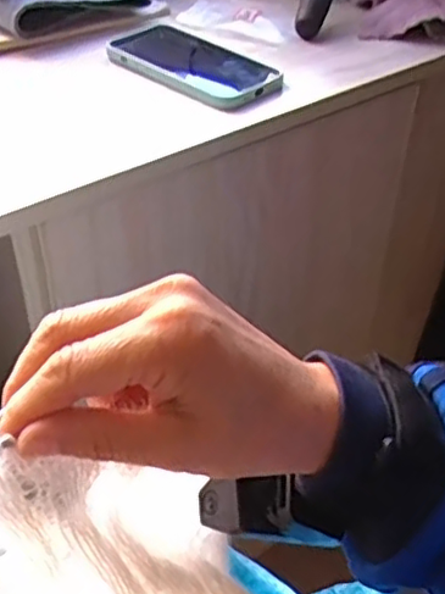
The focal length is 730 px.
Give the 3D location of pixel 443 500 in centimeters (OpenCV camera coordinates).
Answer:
(8.7, 8.0, 28.6)

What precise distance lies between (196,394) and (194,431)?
0.57 inches

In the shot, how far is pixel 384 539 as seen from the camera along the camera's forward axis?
29.6cm

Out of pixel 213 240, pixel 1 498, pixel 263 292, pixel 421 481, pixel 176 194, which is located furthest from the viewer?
pixel 263 292

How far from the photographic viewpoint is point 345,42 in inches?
28.96

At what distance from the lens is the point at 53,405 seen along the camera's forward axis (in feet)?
0.788

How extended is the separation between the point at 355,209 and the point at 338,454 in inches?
20.64

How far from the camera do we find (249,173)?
639mm

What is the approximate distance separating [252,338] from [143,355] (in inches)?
1.81

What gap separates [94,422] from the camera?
24.5 centimetres

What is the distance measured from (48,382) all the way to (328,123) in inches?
19.43

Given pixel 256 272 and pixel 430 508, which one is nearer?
pixel 430 508

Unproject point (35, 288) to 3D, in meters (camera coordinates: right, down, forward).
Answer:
(-0.144, -0.006, 0.565)

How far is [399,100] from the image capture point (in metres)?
0.717

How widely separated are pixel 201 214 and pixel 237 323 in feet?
1.225

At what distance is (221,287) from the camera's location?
27.00 inches

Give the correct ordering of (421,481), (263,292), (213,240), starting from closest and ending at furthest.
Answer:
(421,481) < (213,240) < (263,292)

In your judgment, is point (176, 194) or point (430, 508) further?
point (176, 194)

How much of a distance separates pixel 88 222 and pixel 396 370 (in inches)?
12.16

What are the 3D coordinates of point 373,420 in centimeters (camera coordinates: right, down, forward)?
(5.9, 4.8, 28.2)

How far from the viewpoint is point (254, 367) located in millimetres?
253

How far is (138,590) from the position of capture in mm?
277

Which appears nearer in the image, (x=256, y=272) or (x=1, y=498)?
(x=1, y=498)
